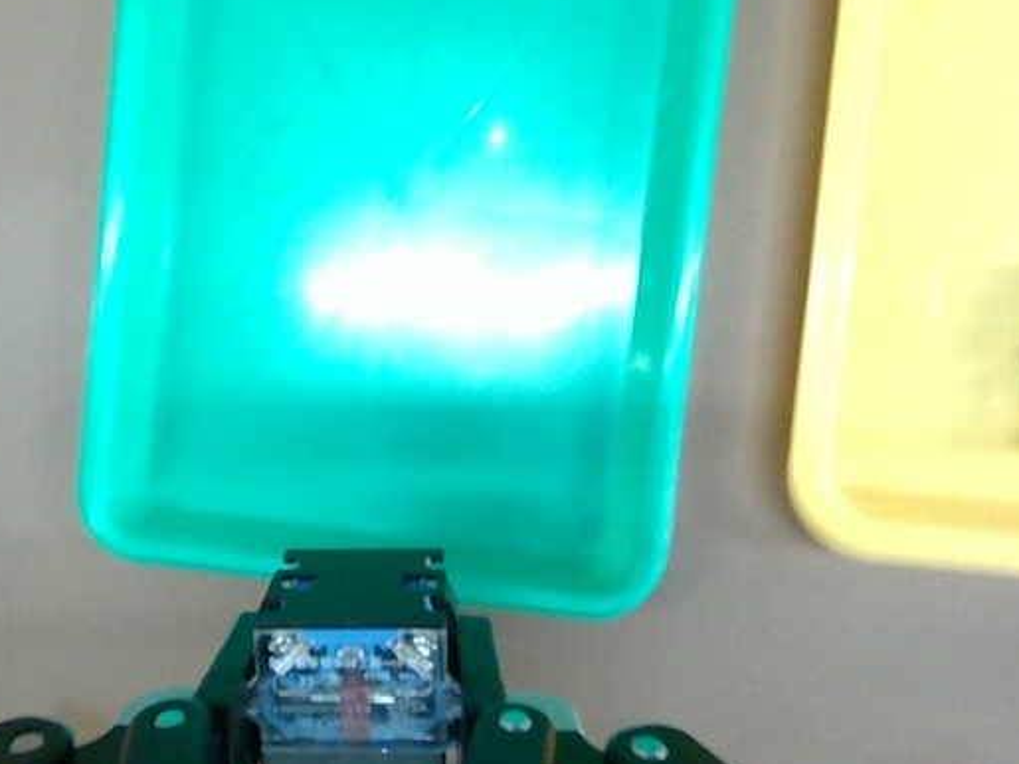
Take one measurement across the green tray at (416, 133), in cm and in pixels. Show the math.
Actual span: about 24.8 cm
Edges: (103, 214), (697, 263)
Apparent span = sqrt((697 - 103)^2 + (263 - 214)^2) = 596 px
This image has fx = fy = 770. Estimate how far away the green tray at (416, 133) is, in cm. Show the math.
Distance from the camera = focal length * actual span / apparent span = 770 * 24.8 / 596 = 32.0 cm
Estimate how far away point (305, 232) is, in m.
0.342
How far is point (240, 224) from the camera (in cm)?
34.4
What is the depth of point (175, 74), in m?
0.340
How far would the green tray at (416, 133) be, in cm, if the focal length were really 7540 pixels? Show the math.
Distance from the camera = focal length * actual span / apparent span = 7540 * 24.8 / 596 = 313.7 cm
